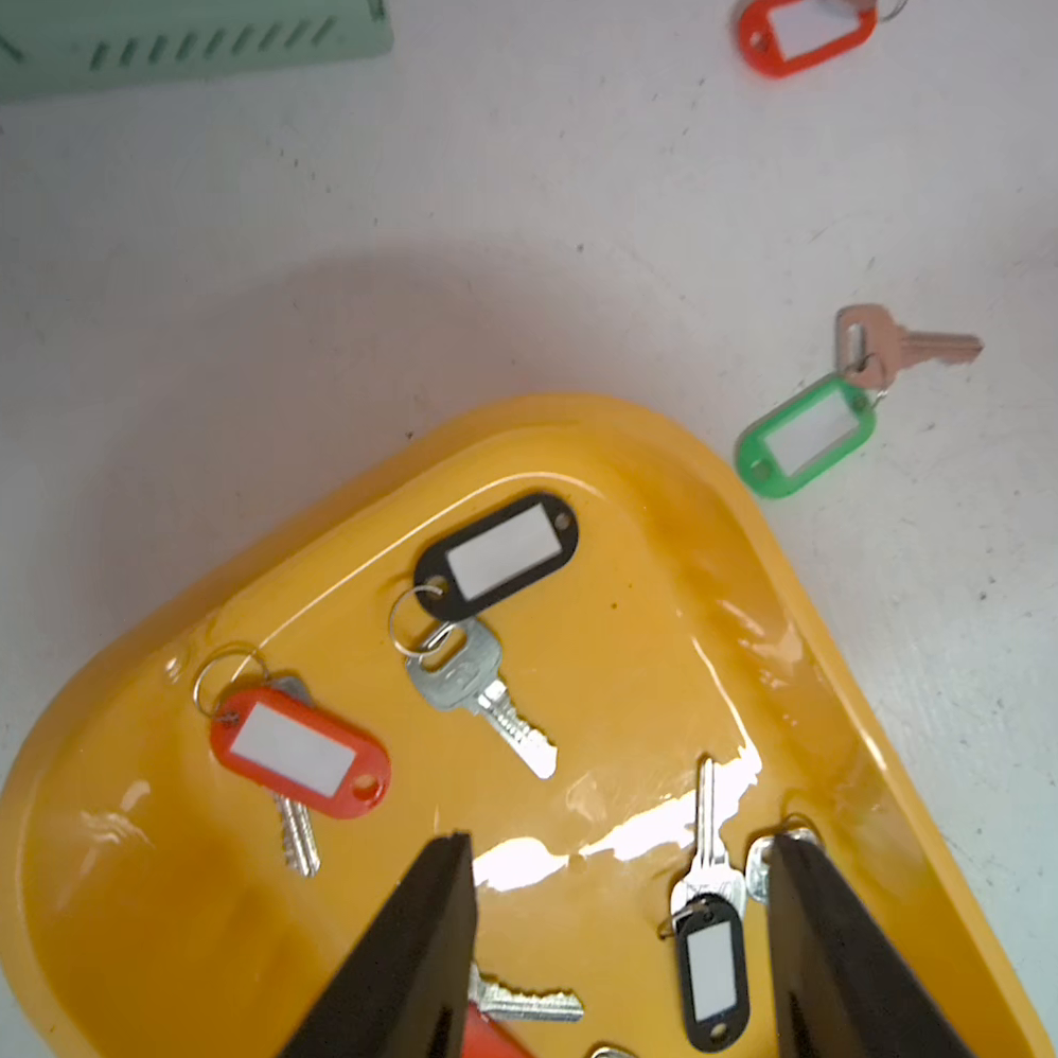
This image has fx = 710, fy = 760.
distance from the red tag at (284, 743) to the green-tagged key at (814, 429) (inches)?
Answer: Roughly 6.9 in.
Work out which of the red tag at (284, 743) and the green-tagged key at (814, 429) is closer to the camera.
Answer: The red tag.
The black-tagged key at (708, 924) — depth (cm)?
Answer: Roughly 21.8 cm.
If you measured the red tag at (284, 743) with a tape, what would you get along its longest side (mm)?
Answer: Roughly 49 mm.
